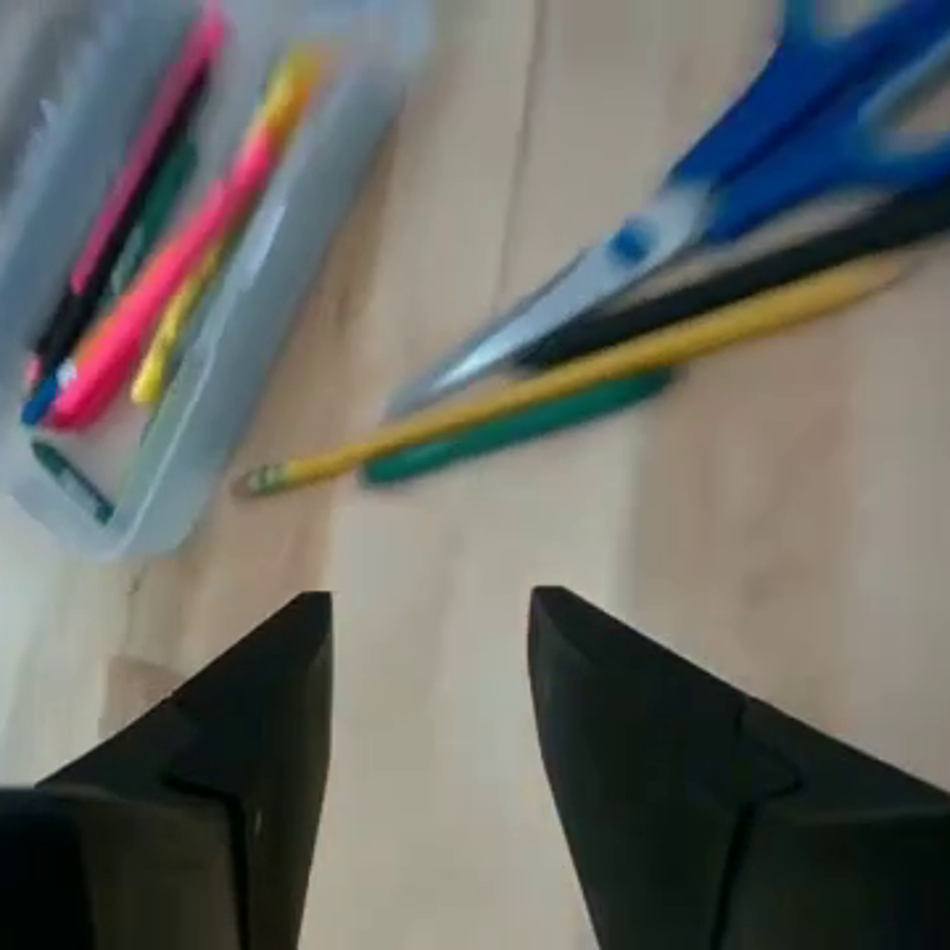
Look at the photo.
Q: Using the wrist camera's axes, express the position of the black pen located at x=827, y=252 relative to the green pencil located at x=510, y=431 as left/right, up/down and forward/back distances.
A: right: 0.064 meters, up: 0.038 meters and back: 0.036 meters
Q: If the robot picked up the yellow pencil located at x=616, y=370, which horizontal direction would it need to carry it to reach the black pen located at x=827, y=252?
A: right
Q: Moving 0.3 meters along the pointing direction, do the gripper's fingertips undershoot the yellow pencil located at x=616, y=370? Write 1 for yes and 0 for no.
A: 0
